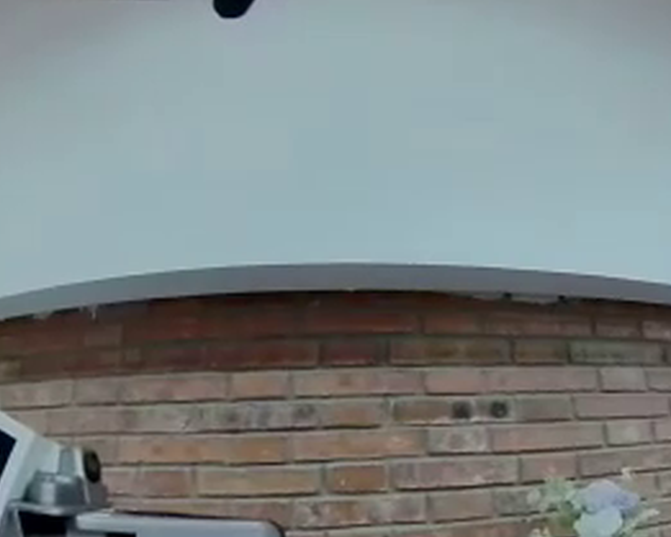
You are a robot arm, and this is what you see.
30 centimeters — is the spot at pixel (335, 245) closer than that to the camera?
nope

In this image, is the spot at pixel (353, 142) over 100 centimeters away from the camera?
nope

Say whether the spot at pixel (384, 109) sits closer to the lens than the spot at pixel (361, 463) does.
nope

